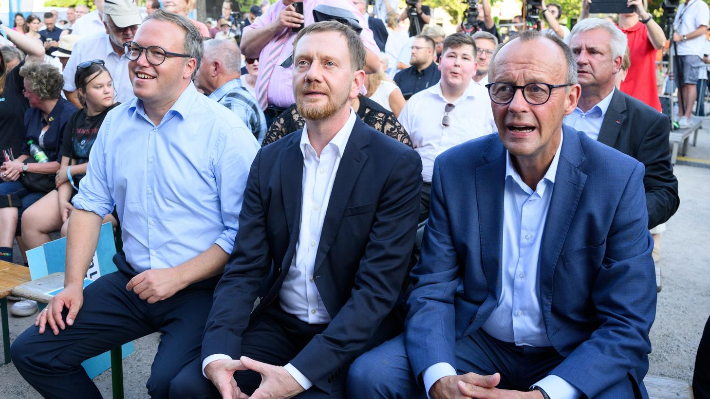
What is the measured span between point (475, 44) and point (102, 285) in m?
3.42

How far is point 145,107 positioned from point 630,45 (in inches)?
184

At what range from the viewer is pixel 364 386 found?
6.91 feet

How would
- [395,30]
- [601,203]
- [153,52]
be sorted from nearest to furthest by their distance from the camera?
[601,203], [153,52], [395,30]

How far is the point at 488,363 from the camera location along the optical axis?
7.58 feet

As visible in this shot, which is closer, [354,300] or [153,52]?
[354,300]

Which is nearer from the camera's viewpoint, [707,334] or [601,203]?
[601,203]

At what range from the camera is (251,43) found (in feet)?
14.2

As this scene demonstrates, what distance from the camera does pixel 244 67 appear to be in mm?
7916

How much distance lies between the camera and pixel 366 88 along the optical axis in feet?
16.0

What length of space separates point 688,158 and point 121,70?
7.91 metres

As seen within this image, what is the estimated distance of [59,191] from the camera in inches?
186

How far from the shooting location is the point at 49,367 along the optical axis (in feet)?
8.19

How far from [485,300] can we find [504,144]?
0.54 m

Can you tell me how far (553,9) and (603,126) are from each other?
255 inches

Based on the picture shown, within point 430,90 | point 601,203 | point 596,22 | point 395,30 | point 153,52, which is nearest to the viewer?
point 601,203

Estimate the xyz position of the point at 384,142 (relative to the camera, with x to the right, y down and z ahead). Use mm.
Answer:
(108, -209, 2461)

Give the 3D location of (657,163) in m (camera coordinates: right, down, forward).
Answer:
(1.40, -0.17, 3.15)

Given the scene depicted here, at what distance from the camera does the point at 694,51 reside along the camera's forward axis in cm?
1027

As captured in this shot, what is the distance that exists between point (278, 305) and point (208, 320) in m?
0.29

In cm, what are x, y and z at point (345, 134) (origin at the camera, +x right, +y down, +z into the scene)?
(-4, -24, 247)

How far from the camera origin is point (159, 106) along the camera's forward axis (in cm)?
279

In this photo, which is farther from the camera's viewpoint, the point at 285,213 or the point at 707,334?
the point at 707,334
